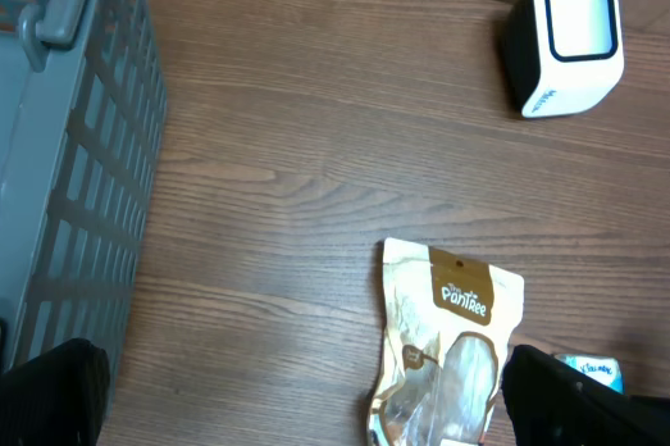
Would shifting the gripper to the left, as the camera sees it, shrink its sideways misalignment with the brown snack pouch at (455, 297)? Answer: No
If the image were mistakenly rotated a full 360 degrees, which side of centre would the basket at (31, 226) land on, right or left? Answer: Left
